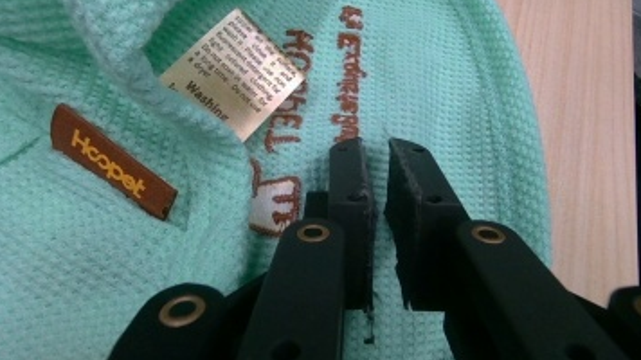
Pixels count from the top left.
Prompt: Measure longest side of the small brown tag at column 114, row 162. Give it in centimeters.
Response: 3.3

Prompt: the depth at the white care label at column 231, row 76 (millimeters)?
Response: 93

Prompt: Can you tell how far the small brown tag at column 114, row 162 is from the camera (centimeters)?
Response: 8.6

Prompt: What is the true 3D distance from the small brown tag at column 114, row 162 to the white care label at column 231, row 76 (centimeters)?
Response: 3.2

